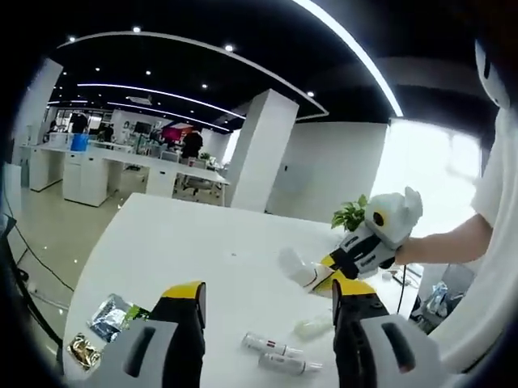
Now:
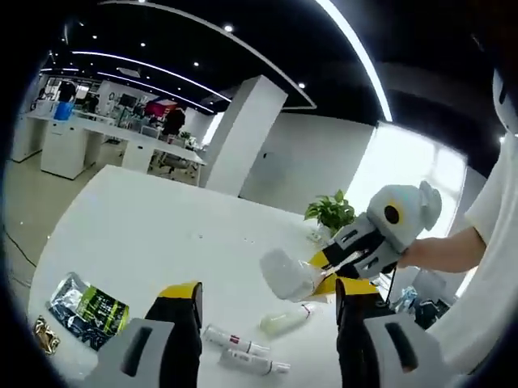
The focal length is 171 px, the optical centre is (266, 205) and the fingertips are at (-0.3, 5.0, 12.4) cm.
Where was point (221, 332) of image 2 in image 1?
[258, 339]
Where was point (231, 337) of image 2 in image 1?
[268, 342]
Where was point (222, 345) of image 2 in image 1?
[260, 350]
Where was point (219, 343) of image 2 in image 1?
[257, 348]
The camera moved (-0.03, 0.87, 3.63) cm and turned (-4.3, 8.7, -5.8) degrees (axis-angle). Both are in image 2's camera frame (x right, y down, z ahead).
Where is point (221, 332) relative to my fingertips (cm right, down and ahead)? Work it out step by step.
In image 1: (258, 339)
Lens distortion: too large to triangulate
Depth: about 22.7 cm
Right of the camera: about -7.8 cm
Down from the camera: about 22.0 cm
Offset = (right, down, depth) - fingertips = (-7.8, 22.0, 22.7) - (-0.3, 5.0, 12.4) = (-7.5, 17.0, 10.3) cm
If I closed now, would that point be between the fingertips? no
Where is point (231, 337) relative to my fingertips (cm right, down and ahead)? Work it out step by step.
In image 1: (268, 342)
Lens distortion: too large to triangulate
Depth: about 22.4 cm
Right of the camera: about -6.0 cm
Down from the camera: about 22.7 cm
Offset = (right, down, depth) - fingertips = (-6.0, 22.7, 22.4) - (-0.3, 5.0, 12.4) = (-5.7, 17.7, 10.0) cm
If I closed now, would that point be between the fingertips? no
